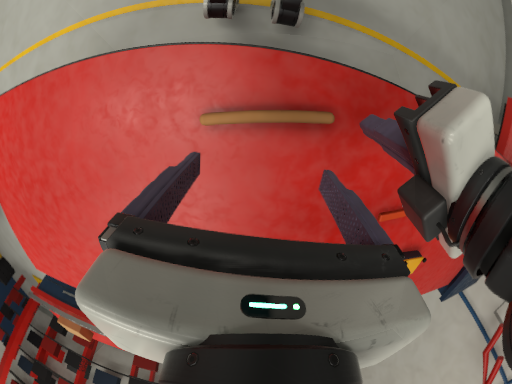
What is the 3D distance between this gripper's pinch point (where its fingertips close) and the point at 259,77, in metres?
0.20

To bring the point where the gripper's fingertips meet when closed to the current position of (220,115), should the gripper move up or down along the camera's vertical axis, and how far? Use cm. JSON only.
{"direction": "up", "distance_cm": 10.5}

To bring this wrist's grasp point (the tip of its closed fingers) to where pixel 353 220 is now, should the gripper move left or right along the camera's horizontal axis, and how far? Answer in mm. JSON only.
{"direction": "right", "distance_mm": 63}

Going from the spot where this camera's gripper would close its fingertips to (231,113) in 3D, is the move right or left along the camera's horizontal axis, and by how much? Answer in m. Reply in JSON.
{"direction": "left", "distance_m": 0.047}

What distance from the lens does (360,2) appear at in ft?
2.45

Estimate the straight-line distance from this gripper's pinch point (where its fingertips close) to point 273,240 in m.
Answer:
0.14

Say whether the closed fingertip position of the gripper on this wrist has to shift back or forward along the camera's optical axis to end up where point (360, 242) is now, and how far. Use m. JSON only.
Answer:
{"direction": "back", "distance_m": 0.091}

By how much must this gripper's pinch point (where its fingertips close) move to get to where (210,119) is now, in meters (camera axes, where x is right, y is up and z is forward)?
(-0.082, 0.099, 0.109)

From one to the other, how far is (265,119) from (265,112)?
12mm

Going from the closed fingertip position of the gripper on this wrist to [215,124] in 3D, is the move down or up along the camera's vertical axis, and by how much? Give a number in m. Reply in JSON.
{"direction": "up", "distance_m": 0.093}

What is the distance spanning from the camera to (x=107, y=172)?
1.217 ft

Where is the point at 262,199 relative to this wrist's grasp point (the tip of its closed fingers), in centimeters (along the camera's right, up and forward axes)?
(0.8, -3.8, 21.7)

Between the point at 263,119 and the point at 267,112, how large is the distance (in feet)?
0.04

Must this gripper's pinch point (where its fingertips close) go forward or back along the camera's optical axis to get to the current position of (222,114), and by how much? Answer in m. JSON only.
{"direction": "forward", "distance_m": 0.109}

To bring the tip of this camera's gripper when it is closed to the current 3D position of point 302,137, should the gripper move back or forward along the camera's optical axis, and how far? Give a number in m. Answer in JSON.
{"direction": "forward", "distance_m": 0.154}

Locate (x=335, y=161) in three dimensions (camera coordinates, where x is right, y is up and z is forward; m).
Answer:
(0.162, 0.062, 0.387)

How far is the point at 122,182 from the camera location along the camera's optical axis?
1.266 feet

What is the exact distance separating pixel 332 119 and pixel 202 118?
225 mm

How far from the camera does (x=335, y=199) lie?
0.541ft

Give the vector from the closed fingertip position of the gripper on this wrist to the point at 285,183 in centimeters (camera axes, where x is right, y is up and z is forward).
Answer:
(5.4, -0.5, 20.0)
